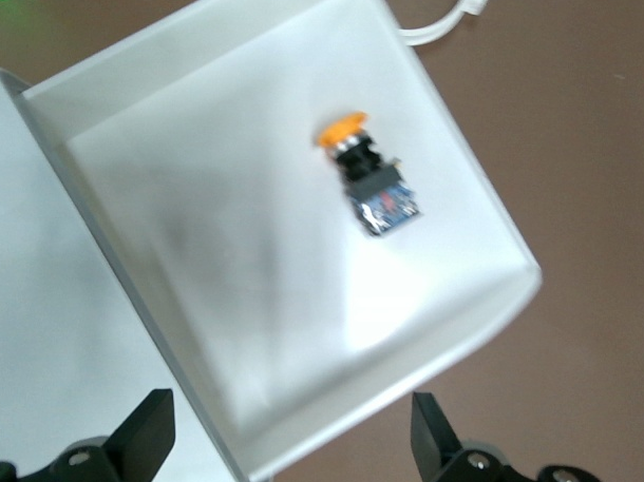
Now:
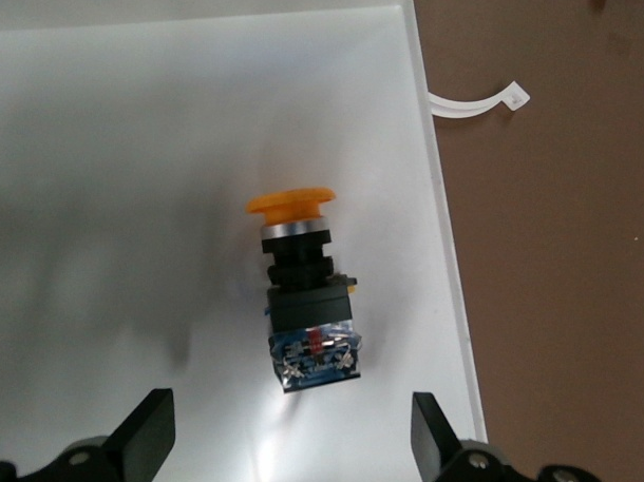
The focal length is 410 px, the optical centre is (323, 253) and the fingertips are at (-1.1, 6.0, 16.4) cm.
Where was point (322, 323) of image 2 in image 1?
[387, 190]
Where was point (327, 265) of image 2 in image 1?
[377, 156]
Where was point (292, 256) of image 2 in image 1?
[354, 158]
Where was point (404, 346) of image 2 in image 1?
[443, 190]
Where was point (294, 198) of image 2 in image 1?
[343, 126]
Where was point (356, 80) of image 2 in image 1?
[352, 42]
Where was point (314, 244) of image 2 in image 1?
[365, 147]
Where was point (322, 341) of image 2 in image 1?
[392, 200]
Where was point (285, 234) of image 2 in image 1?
[347, 149]
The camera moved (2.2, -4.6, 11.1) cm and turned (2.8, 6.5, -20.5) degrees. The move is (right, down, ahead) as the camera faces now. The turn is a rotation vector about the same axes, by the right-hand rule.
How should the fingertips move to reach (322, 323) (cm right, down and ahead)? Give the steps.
Same point in image 1: (387, 190)
Lens distortion: small
With the camera's turn undone = (387, 190) rotated by (-2.8, -6.5, 20.5) degrees = (355, 228)
Parallax in y = 228 - 323 = -95 px
Pixels from centre = 228 - 253 = -25 px
Depth = (focal length * move down - pixels from centre * move ahead) / parallax = (410 * (-4.6) - (-25) * 11.1) / (-95) = (-1886 - (-277.5)) / (-95) = -1608.5 / (-95) = 16.9 cm
Right of the camera = (x - centre x) * depth / focal length = (322 - 323) * 16.9 / 410 = 0.0 cm
Down from the camera = (y - centre y) * depth / focal length = (323 - 253) * 16.9 / 410 = 2.9 cm
Offset = (right, down, depth) - fingertips = (0.0, 2.9, 16.9) - (-1.1, 6.0, 16.4) = (1.1, -3.1, 0.5) cm
Between the fingers? no
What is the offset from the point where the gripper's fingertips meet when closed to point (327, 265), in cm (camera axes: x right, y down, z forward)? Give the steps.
Same point in image 1: (377, 156)
Lens distortion: small
With the camera's turn undone = (377, 156) rotated by (-2.8, -6.5, 20.5) degrees = (357, 194)
Parallax in y = 194 - 265 = -71 px
Pixels from centre = 194 - 253 = -59 px
Depth = (focal length * move down - pixels from centre * move ahead) / parallax = (410 * (-4.6) - (-59) * 11.1) / (-71) = (-1886 - (-654.9)) / (-71) = -1231.1 / (-71) = 17.3 cm
Right of the camera = (x - centre x) * depth / focal length = (327 - 323) * 17.3 / 410 = 0.2 cm
Down from the camera = (y - centre y) * depth / focal length = (265 - 253) * 17.3 / 410 = 0.5 cm
Offset = (right, down, depth) - fingertips = (0.2, 0.5, 17.3) - (-1.1, 6.0, 16.4) = (1.3, -5.5, 0.9) cm
Between the fingers? no
